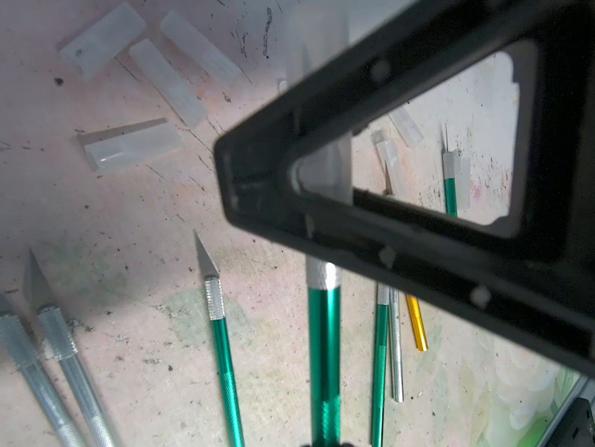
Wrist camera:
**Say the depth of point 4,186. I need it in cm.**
Roughly 14.6 centimetres.

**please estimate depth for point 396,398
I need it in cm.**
It's about 22.1 centimetres away.

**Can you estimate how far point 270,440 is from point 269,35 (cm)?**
Around 22.0 centimetres.

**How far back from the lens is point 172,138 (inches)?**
Approximately 6.9 inches.

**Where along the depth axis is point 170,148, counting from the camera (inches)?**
It's about 6.9 inches away.

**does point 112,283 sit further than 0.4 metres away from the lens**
no

